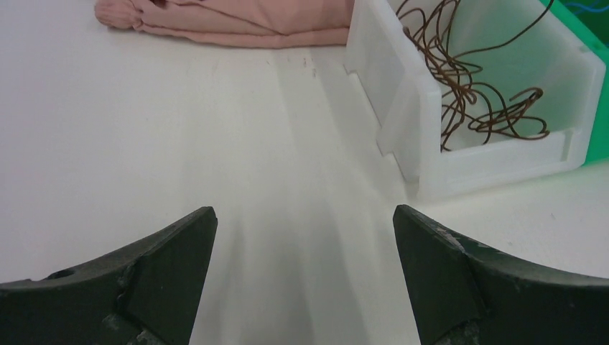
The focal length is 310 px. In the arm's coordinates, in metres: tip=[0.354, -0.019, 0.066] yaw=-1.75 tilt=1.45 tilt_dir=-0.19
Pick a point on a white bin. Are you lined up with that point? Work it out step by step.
White bin: at (559, 67)
Going straight down, the gripper lands at: (304, 249)
Gap right in the image ≈ 0.166 m
Gap up in the image ≈ 0.099 m
Image right, in the arm's axes = (cos(yaw), sin(yaw)) = (cos(-1.75), sin(-1.75)) = (-0.178, -0.984)
Image up, in the arm's axes = (-sin(yaw), cos(yaw)) = (0.984, -0.178)
Move = gap right × image right + gap up × image up = 0.166 × (-0.178, -0.984) + 0.099 × (0.984, -0.178) = (0.068, -0.181) m
New position = tip + move = (0.354, -0.019) + (0.068, -0.181) = (0.422, -0.200) m
Distance to move = √(0.068² + (-0.181)²) = 0.193 m
Lined up (within 0.02 m)? 0.193 ≥ 0.02, so no
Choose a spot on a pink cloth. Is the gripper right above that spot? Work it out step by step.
Pink cloth: at (235, 23)
Going straight down, the gripper lands at: (304, 249)
Gap right in the image ≈ -0.061 m
Gap up in the image ≈ 0.194 m
Image right, in the arm's axes = (cos(yaw), sin(yaw)) = (cos(-1.75), sin(-1.75)) = (-0.178, -0.984)
Image up, in the arm's axes = (-sin(yaw), cos(yaw)) = (0.984, -0.178)
Move = gap right × image right + gap up × image up = -0.061 × (-0.178, -0.984) + 0.194 × (0.984, -0.178) = (0.202, 0.025) m
New position = tip + move = (0.354, -0.019) + (0.202, 0.025) = (0.556, 0.006) m
Distance to move = √(0.202² + 0.025²) = 0.204 m
Lined up (within 0.02 m)? 0.204 ≥ 0.02, so no
